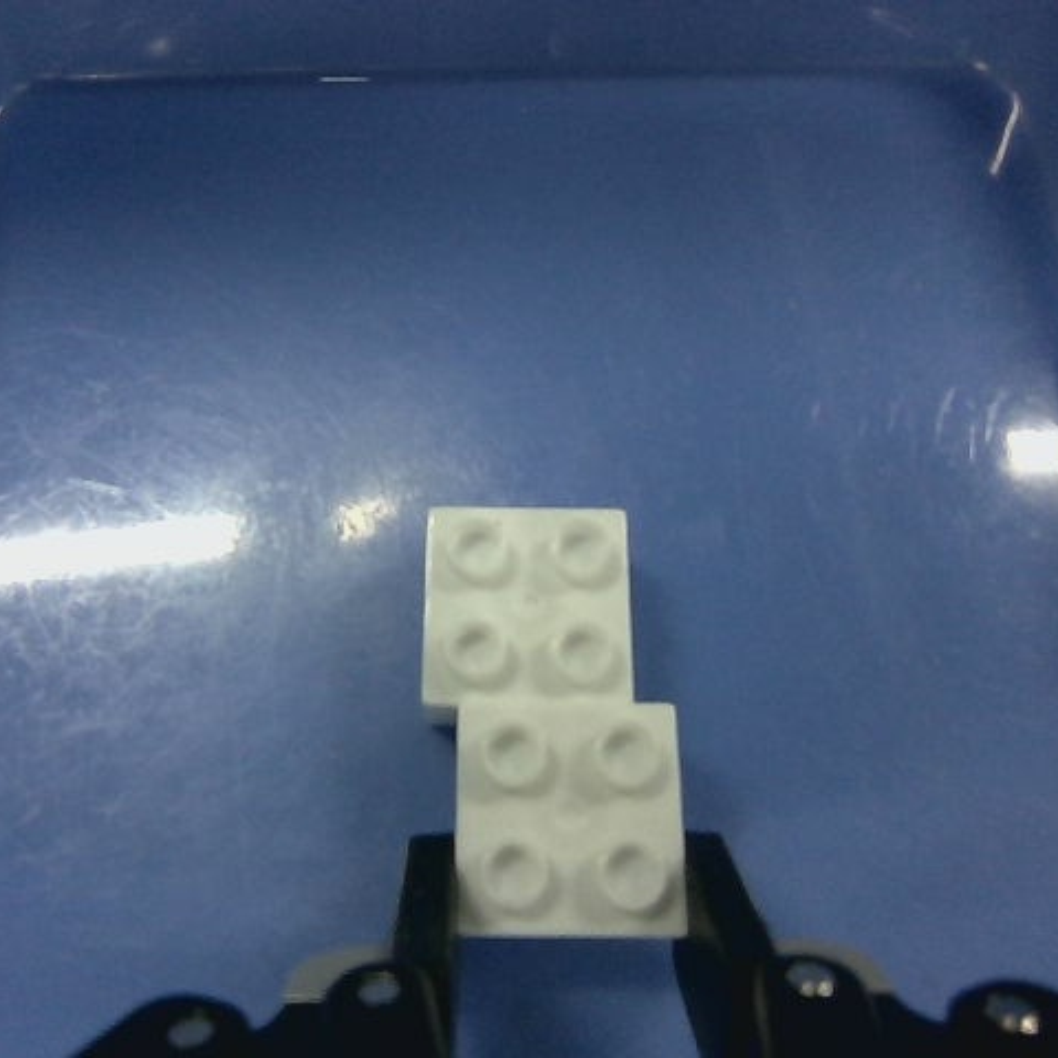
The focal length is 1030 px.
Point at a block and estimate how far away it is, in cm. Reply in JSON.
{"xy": [569, 847], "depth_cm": 14.2}
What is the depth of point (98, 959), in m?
0.158
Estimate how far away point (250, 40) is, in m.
0.210
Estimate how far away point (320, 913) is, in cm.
16.1
